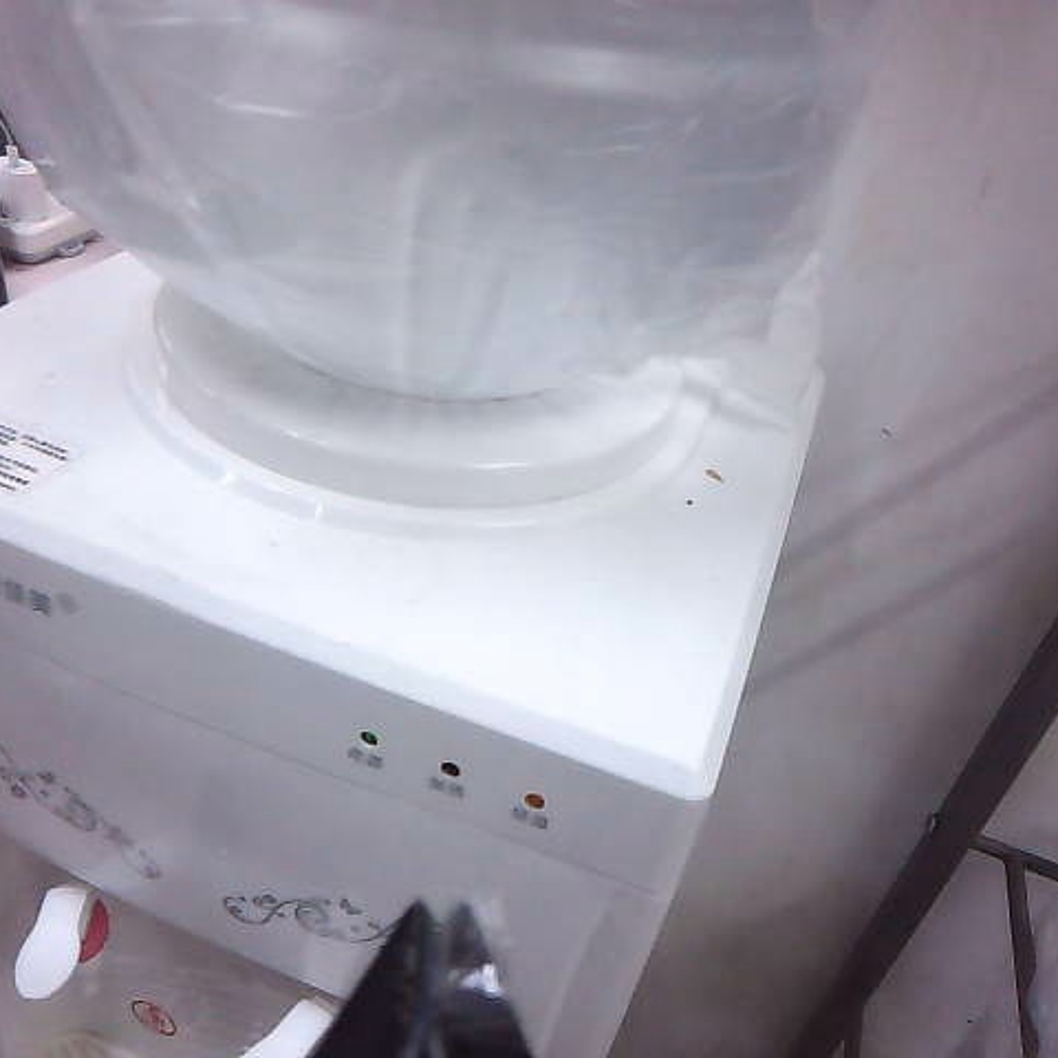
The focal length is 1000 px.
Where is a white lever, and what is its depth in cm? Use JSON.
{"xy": [47, 964], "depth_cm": 34.5}
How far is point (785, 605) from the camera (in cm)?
55.1
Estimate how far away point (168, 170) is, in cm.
23.1
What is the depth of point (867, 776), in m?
0.59
